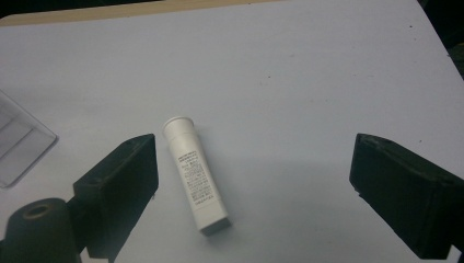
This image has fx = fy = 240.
In this image, the depth of the tube near (195, 178) is roughly 16 centimetres.
In real life, the tube near (195, 178) is about 9 centimetres long.
Measured across, the tube near (195, 178) comes to 2 centimetres.
The depth at the organizer near (16, 143) is 24 centimetres.
